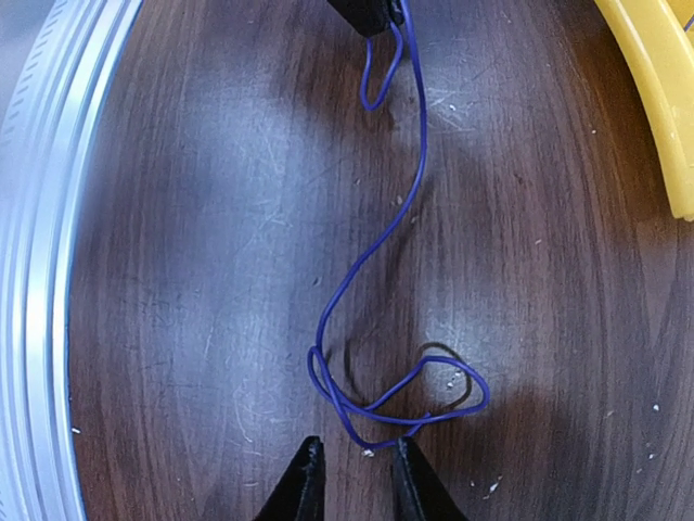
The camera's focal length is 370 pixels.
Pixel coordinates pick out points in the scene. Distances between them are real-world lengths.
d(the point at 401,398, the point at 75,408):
163 millimeters.
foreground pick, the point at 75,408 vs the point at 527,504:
The point at 527,504.
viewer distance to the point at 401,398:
122 millimeters.
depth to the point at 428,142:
133 millimeters.
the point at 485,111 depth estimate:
131 millimeters.
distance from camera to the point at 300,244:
134 millimeters.
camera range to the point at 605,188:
121 millimeters.
